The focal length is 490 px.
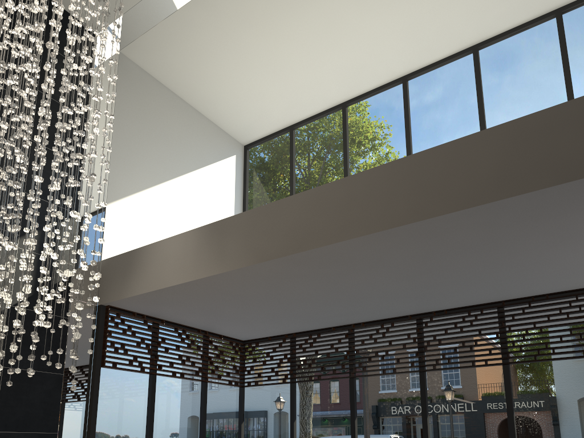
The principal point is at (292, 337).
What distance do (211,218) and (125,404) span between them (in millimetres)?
2914

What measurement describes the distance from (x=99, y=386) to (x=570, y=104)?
4.61 meters

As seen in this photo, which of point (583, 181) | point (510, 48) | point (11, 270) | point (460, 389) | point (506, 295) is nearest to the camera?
point (583, 181)

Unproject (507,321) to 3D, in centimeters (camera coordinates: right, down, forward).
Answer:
(218, -15, 497)

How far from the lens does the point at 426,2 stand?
5.21 meters

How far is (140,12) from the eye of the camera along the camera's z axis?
532 cm

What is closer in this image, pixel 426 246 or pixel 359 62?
pixel 426 246

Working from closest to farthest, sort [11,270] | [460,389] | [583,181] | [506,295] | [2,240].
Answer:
[583,181] < [2,240] < [11,270] < [506,295] < [460,389]

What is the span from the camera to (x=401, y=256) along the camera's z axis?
384 centimetres

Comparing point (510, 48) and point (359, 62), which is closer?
point (510, 48)

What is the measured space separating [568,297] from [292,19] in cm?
415

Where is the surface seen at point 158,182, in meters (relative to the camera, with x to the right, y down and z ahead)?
(-1.65, -1.92, 6.10)

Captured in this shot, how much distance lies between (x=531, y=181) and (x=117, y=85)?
16.1 ft

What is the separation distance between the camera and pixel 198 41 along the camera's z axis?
225 inches

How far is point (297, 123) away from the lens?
7136 mm

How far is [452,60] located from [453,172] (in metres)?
3.68

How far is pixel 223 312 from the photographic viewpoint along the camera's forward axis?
17.8 ft

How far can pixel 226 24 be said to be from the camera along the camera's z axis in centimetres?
547

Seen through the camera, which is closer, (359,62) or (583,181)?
(583,181)

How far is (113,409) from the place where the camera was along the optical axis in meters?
5.17

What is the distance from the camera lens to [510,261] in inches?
156

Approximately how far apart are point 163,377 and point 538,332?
4.06 meters

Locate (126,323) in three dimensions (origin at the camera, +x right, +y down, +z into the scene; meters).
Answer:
(-1.83, -0.15, 5.43)
